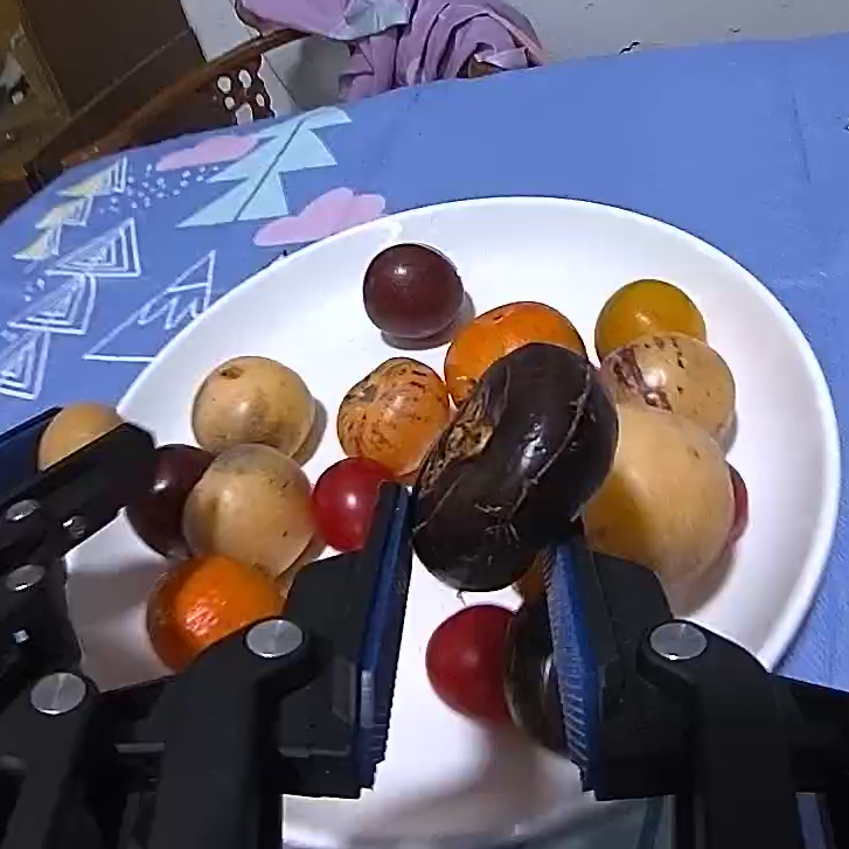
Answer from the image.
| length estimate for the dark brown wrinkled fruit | 4 cm. |
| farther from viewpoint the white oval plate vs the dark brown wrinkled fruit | The white oval plate. |
